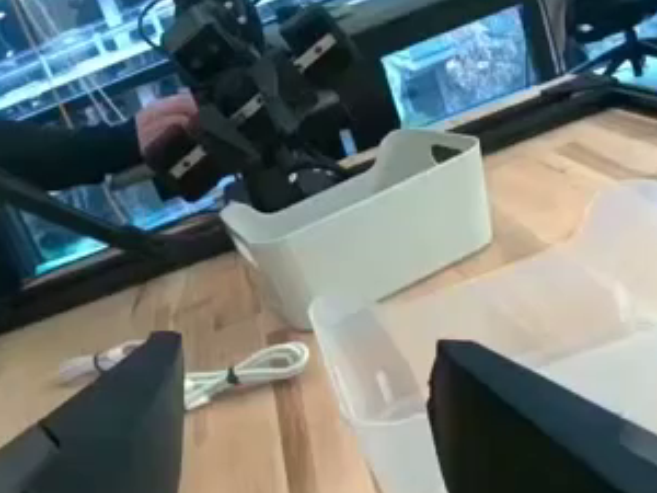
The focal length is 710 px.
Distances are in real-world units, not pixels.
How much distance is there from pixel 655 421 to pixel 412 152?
1.255 feet

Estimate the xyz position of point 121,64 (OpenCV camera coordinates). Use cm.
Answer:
(-98.6, -86.3, 326.7)

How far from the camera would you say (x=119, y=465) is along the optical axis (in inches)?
2.66

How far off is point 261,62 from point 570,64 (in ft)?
10.81

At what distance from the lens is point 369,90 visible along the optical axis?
1090mm

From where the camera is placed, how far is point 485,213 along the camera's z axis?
0.56 metres

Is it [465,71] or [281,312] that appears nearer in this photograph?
[281,312]

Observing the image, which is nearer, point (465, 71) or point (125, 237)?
point (125, 237)

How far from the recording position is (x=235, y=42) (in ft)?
1.83

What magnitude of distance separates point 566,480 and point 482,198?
1.644ft

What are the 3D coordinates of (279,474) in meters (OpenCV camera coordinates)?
(-0.028, 0.126, 0.392)

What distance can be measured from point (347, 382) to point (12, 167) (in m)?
0.63

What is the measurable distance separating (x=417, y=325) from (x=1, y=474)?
0.36 metres

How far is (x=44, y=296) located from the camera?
0.78 metres

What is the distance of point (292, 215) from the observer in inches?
26.00

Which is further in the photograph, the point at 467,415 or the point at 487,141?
the point at 487,141

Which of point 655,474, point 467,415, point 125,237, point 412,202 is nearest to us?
point 655,474

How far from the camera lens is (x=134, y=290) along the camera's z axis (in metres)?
0.75

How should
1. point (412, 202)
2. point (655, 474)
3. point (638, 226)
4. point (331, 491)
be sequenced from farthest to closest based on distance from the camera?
point (412, 202) → point (638, 226) → point (331, 491) → point (655, 474)

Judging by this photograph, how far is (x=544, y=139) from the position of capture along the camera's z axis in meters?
0.77

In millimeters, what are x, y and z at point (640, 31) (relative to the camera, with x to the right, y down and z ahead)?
(1508, -1051, 3630)

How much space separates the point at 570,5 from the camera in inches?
135.08

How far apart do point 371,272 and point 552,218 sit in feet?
0.52
